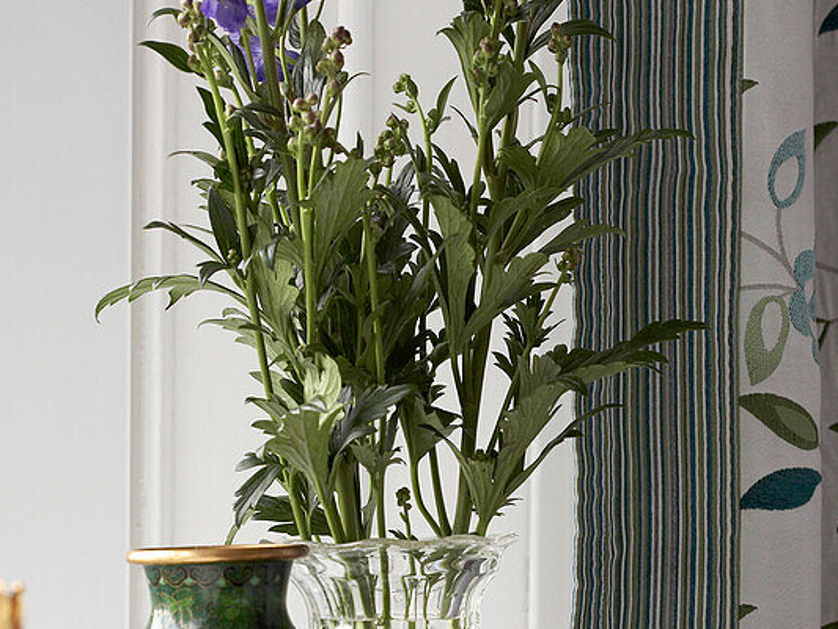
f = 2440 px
[INFO] the fluted glass rim @ (409, 548) len: 9 cm
